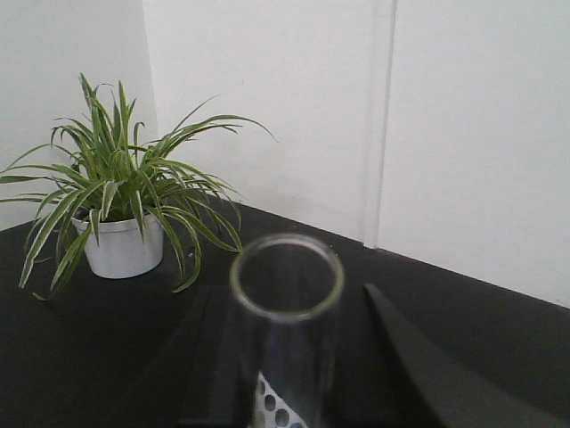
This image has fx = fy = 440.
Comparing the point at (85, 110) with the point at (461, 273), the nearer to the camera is the point at (461, 273).
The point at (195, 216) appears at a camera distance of eighty-four centimetres.
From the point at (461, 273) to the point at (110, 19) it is one hundred four centimetres.
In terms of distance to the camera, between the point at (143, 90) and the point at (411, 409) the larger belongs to the point at (143, 90).
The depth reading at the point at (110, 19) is one hundred fifteen centimetres.
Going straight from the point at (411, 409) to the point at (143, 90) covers one hundred thirty-two centimetres.
